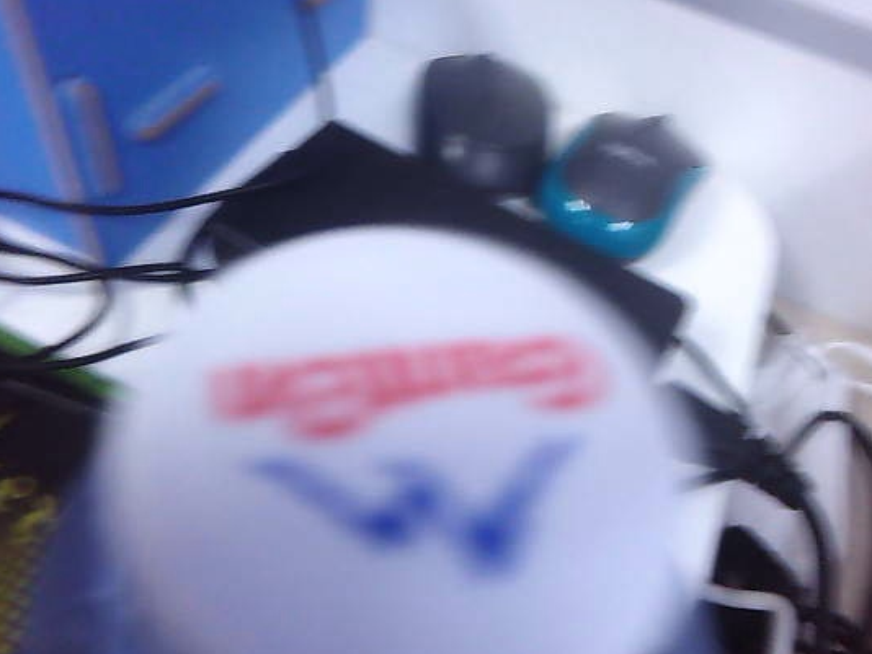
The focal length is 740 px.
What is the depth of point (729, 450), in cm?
23.8
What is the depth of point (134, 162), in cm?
25.3
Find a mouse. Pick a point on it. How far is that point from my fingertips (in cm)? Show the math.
Where the fingertips would meet: at (377, 609), depth ≈ 9.6 cm
Mouse: at (613, 191), depth ≈ 29.4 cm
Ahead = object depth - fingertip depth = 29.4 - 9.6 = 19.8 cm
Right of the fingertips ≈ 7.5 cm
Down from the fingertips ≈ -8.8 cm
Straight-line distance = √(ahead² + right² + down²) = √(19.8² + 7.5² + (-8.8)²) = 22.9 cm
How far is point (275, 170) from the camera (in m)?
0.27
